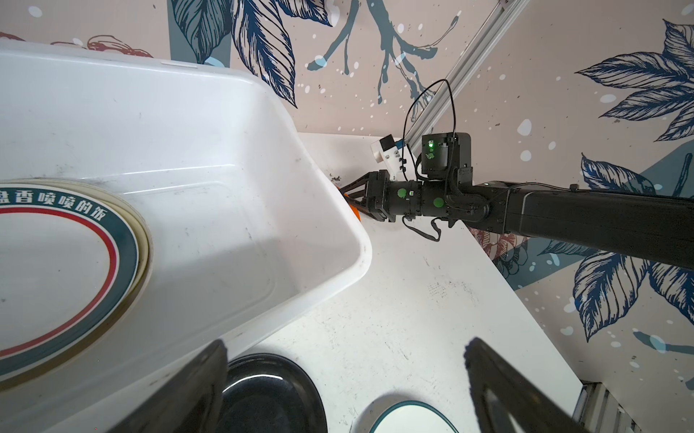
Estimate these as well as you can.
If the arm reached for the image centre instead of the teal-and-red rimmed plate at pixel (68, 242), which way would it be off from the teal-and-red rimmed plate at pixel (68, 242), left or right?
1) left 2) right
2
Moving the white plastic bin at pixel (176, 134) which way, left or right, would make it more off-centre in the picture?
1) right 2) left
2
